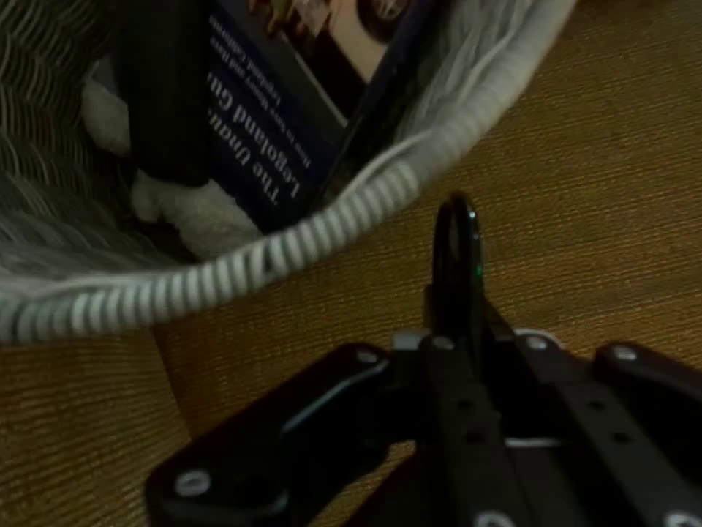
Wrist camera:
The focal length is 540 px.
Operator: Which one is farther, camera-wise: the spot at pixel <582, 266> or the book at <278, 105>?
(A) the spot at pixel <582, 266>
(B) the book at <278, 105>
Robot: A
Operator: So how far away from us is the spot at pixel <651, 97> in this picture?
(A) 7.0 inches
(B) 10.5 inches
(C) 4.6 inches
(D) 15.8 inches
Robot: D
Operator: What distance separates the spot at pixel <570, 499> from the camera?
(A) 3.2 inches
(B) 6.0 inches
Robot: A
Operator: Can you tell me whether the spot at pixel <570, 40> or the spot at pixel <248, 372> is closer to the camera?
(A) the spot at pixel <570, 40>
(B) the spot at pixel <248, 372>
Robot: B
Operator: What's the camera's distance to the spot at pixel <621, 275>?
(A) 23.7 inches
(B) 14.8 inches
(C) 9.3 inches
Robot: B
